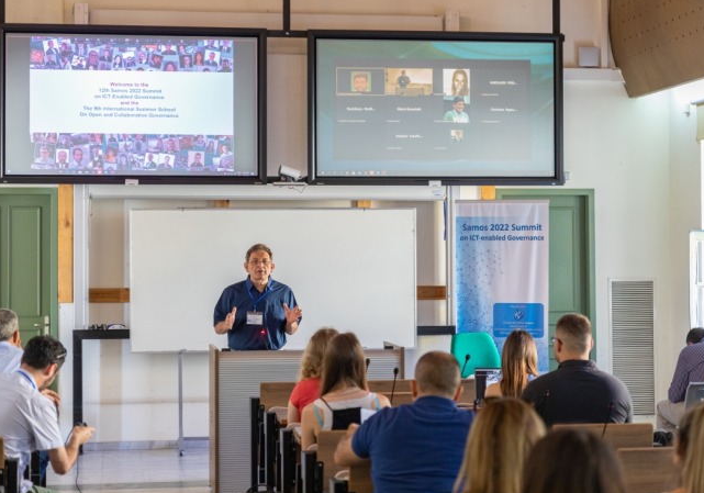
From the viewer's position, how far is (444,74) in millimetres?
9360

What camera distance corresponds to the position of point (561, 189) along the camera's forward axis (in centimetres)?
1022

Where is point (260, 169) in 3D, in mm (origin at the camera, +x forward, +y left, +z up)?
(9053, 737, 622)

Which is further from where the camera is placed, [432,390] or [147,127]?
[147,127]

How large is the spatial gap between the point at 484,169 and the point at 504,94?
0.66 meters

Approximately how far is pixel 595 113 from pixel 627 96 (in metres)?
0.35

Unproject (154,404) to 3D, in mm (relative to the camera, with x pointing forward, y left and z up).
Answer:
(9601, 1693, -1355)

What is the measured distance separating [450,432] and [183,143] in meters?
5.99

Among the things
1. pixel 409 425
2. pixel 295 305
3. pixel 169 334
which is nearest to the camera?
pixel 409 425

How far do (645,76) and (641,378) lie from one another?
9.08 feet

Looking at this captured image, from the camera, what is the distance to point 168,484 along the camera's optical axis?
7758 millimetres

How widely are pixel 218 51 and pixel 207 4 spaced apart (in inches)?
29.4

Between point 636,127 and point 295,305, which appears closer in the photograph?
point 295,305

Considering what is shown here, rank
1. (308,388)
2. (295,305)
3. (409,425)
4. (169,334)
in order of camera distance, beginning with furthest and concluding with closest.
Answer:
(169,334) > (295,305) > (308,388) > (409,425)

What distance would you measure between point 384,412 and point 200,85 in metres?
5.91

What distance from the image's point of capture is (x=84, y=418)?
9.49 metres

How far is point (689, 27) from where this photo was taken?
29.1ft

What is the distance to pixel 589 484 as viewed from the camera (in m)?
1.91

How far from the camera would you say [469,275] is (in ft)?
30.5

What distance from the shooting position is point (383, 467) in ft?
11.6

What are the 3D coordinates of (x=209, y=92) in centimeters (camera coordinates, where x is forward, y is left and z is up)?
(911, 116, 125)

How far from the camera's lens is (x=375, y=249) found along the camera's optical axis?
9.60 metres

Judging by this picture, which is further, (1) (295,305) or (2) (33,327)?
(2) (33,327)
